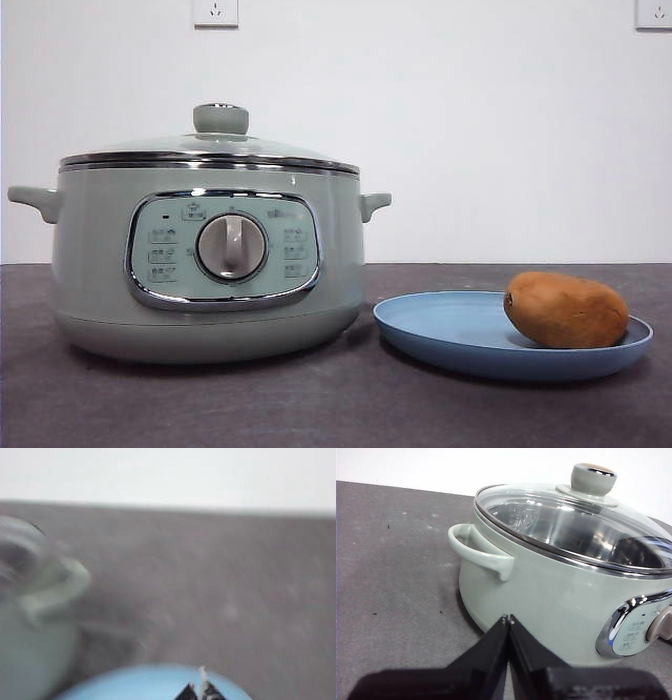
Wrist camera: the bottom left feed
Input: Tell me the distance between the point at (30, 593) and the point at (64, 593).
(A) 0.026 meters (B) 0.058 meters (C) 0.039 meters (D) 0.088 meters
Output: (A) 0.026 meters
Input: Taking the point at (294, 653) as the reference, how far behind it is the point at (221, 557) in depth?
(A) 0.047 meters (B) 0.099 meters (C) 0.212 meters
Output: (C) 0.212 meters
Input: Tell me which of the point at (64, 593) and the point at (81, 643) sits nearer to the lens.
(A) the point at (64, 593) (B) the point at (81, 643)
Output: (A) the point at (64, 593)
Input: If I'm looking through this camera, how far away is the point at (232, 637)?
(A) 0.455 meters (B) 0.286 meters
Output: (A) 0.455 meters
